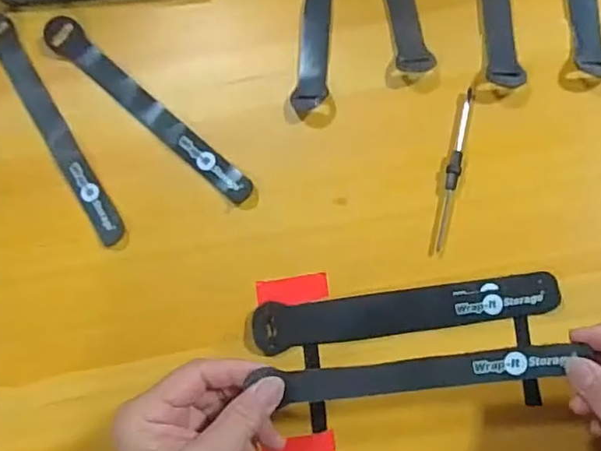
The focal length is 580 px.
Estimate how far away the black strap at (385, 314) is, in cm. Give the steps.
Endpoints: (248, 331), (561, 296)
True size ≈ 20.8 cm
Size in pixels = √((561 - 248)² + (331 - 296)²) = 315 px
Distance from the camera = focal length × true size / size in pixels = 580 × 20.8 / 315 = 38.3 cm
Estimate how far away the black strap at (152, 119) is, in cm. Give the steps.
Endpoints: (48, 21), (246, 202)
True size ≈ 19.1 cm
Size in pixels = √((246 - 48)² + (202 - 21)²) = 268 px
Distance from the camera = focal length × true size / size in pixels = 580 × 19.1 / 268 = 41.3 cm
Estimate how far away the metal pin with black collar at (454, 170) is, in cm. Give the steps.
Endpoints: (475, 85), (432, 253)
True size ≈ 11.6 cm
Size in pixels = √((475 - 432)² + (253 - 85)²) = 173 px
Distance from the camera = focal length × true size / size in pixels = 580 × 11.6 / 173 = 38.9 cm
